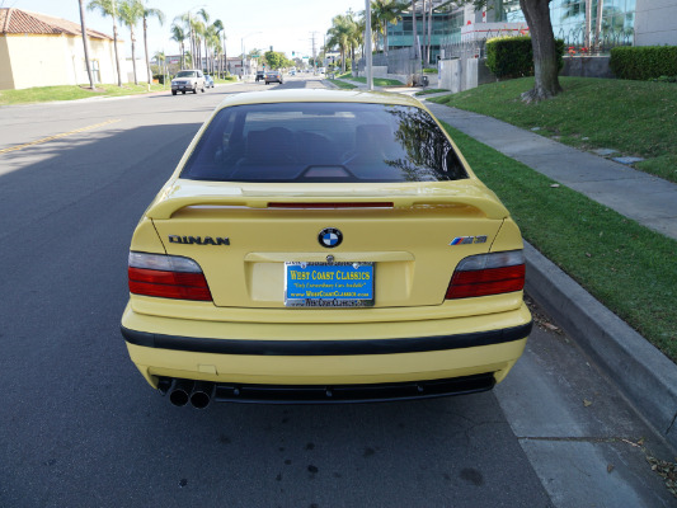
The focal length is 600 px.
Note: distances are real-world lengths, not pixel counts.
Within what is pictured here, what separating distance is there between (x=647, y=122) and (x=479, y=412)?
9757mm

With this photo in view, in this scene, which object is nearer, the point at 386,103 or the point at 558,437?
the point at 558,437

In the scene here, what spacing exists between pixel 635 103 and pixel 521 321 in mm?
11776

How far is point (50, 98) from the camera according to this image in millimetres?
40566

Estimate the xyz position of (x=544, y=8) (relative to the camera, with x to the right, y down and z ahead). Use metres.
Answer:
(5.39, -6.44, 15.81)

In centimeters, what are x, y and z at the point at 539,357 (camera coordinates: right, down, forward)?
(128, 66, 385)

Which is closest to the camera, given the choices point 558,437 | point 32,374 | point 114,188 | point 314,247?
point 314,247

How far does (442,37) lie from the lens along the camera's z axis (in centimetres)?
7691

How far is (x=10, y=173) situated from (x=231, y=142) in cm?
853

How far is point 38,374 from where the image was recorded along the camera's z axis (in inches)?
143

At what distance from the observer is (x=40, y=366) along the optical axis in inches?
147

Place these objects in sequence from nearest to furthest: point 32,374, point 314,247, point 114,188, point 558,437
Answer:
point 314,247 → point 558,437 → point 32,374 → point 114,188

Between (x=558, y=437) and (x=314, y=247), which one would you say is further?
(x=558, y=437)

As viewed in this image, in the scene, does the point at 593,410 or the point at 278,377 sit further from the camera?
the point at 593,410

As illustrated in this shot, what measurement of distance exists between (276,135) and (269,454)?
1.83 m

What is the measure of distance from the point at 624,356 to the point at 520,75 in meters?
22.3

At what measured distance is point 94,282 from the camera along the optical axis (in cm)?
517

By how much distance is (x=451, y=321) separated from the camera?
2667 millimetres

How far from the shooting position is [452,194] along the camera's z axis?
2.70m

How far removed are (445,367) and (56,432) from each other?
1.99 meters

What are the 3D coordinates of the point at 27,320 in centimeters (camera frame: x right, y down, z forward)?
(-231, 49, 441)

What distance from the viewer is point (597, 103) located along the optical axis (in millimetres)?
13697

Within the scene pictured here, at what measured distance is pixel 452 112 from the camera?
18.2 meters
